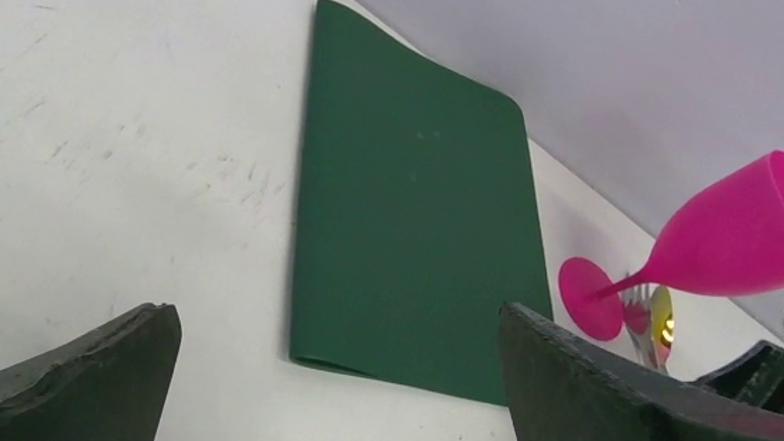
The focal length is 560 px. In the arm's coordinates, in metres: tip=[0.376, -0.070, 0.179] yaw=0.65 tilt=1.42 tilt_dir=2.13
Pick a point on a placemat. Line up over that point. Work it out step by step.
Placemat: at (417, 231)
Going straight down, the gripper lands at: (173, 428)
Gap right in the picture ~ 0.147 m
Gap up in the picture ~ 0.151 m
Picture right, in the arm's axes = (cos(yaw), sin(yaw)) = (cos(0.65), sin(0.65)) = (0.796, 0.605)
Picture up, in the arm's axes = (-sin(yaw), cos(yaw)) = (-0.605, 0.796)
Move = gap right * picture right + gap up * picture up = 0.147 * (0.796, 0.605) + 0.151 * (-0.605, 0.796) = (0.026, 0.209) m
Goal = tip + move = (0.376, -0.070) + (0.026, 0.209) = (0.402, 0.139) m
Distance to move = sqrt(0.026**2 + 0.209**2) = 0.211 m
Lined up before the move (within 0.02 m)? 0.211 >= 0.02, so no
